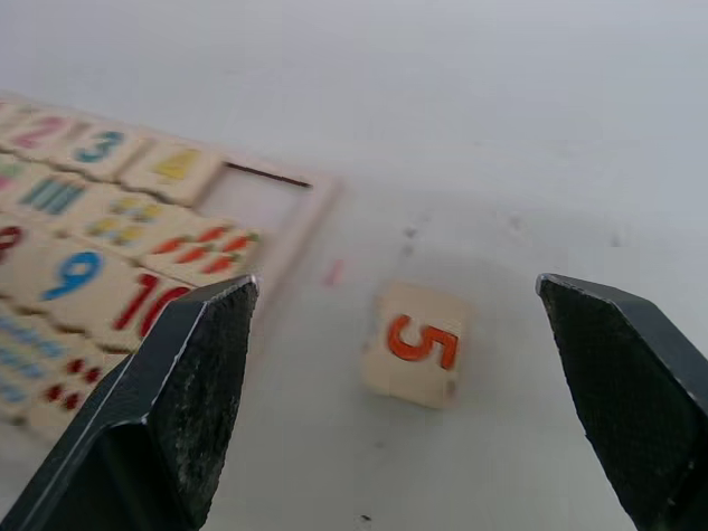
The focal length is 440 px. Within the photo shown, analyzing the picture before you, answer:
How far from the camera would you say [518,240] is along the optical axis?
15.0 centimetres

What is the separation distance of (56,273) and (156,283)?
0.04 m

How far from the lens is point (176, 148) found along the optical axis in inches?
7.22

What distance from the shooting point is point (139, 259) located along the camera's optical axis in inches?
5.91

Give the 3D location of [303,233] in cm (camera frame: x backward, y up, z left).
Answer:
(-15.8, 1.2, 1.8)

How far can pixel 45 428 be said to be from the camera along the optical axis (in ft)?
0.39

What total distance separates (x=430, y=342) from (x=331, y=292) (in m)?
0.04

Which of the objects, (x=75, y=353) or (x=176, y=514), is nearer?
(x=176, y=514)

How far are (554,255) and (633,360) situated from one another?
82 mm

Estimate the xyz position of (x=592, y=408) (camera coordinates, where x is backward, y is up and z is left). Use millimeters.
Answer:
(-80, -26, -44)

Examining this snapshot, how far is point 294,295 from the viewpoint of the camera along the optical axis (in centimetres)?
14.4

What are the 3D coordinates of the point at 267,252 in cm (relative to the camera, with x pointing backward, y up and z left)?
(-15.2, 0.5, 3.0)

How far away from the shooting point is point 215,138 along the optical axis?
0.19m

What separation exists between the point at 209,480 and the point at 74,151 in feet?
0.56

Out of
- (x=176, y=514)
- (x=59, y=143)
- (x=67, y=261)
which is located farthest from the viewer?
(x=59, y=143)

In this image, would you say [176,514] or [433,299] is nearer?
[176,514]

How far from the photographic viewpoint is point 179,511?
63 millimetres

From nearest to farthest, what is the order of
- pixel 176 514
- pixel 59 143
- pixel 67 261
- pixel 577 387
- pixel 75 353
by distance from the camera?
pixel 176 514 < pixel 577 387 < pixel 75 353 < pixel 67 261 < pixel 59 143

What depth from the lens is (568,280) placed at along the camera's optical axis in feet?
0.31

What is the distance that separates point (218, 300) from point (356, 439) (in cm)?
6.0

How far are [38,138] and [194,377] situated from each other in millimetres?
188

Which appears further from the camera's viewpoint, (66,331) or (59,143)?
(59,143)

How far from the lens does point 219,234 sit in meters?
0.15
